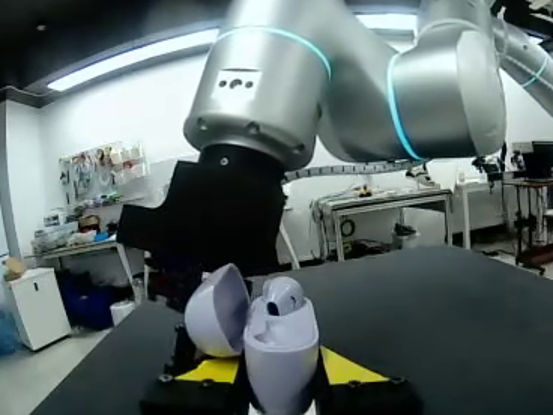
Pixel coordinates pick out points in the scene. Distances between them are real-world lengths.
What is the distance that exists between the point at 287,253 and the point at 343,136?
2849 millimetres

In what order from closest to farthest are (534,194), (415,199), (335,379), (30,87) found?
(335,379)
(415,199)
(534,194)
(30,87)

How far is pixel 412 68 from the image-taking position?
0.21m

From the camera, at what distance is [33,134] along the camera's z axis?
298.7 cm

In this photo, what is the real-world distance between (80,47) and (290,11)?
3561 millimetres

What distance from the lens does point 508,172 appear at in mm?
2597

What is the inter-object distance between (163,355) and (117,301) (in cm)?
263.7

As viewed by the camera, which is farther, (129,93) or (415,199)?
(129,93)

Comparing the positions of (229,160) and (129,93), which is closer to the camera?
(229,160)

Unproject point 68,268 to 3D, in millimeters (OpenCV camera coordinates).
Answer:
(-2312, 626, 2921)

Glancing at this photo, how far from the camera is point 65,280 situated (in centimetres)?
250.3

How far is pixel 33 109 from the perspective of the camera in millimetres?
2996

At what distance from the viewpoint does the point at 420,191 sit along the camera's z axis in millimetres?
2270

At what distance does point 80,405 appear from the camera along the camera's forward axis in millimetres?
243

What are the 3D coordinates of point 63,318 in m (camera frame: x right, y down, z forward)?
(-1.845, 0.907, 2.162)

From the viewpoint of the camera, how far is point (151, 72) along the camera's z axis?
10.161 feet

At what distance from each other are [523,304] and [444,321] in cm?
12.0

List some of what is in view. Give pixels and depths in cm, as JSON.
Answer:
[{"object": "lilac case", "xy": [281, 354], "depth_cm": 8.6}]
